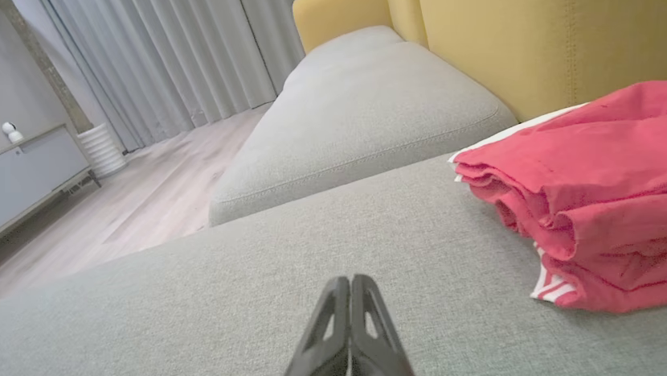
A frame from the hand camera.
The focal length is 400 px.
Depth reading at point 527,258? No need to be exact.
Answer: 235 mm
Okay, point 493,78 versus point 471,67: which one's closer to the camera?
Answer: Point 493,78
need distance point 471,67 to point 45,196
No need to be exact.
Answer: 2726 mm
How much is the distance from point 493,78 to point 612,172? No need to be exact.
Answer: 649 mm
Please report the distance between the lens and point 43,254. No need to be exact.
Answer: 2043 mm
